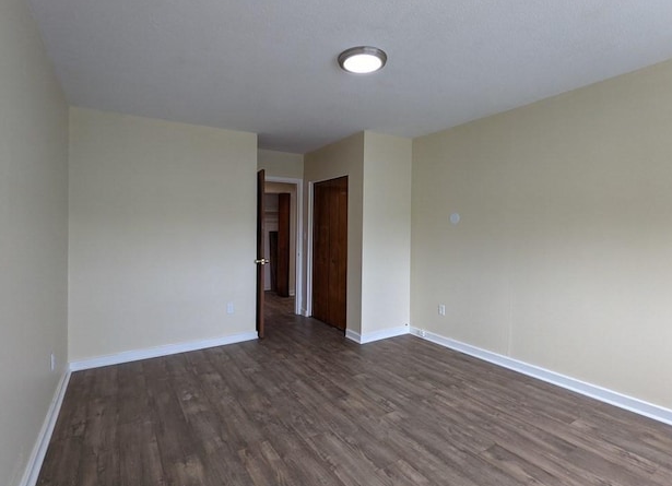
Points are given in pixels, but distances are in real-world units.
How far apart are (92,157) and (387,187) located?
10.2ft

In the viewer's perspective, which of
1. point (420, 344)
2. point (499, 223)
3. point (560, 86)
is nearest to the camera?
point (560, 86)

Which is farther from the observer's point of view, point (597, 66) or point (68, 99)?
point (68, 99)

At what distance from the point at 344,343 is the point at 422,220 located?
1776mm

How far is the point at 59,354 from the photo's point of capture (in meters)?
2.93

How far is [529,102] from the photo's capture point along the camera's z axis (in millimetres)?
3183

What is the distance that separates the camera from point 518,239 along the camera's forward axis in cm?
339

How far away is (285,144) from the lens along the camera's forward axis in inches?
188

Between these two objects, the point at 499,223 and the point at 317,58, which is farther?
the point at 499,223

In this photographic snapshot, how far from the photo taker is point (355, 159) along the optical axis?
14.1 ft

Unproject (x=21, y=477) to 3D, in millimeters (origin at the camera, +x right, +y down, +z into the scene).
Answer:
(-1540, 1150, 1785)

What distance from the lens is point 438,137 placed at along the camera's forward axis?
13.8 feet

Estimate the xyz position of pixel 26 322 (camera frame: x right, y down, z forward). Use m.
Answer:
(-1.63, 0.42, 1.91)

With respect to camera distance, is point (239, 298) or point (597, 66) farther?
point (239, 298)

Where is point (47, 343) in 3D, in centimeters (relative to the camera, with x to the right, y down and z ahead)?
(-196, 68, 246)

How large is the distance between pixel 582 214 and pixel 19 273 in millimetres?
3755

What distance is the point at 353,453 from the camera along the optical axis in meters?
2.17

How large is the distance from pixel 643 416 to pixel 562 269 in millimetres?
1170

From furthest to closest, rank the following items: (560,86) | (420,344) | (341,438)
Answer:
(420,344) > (560,86) > (341,438)

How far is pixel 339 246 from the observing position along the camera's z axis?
4711 mm

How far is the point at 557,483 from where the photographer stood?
75.5 inches

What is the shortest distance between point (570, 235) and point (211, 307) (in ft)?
12.0

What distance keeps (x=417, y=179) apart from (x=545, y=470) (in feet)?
10.6
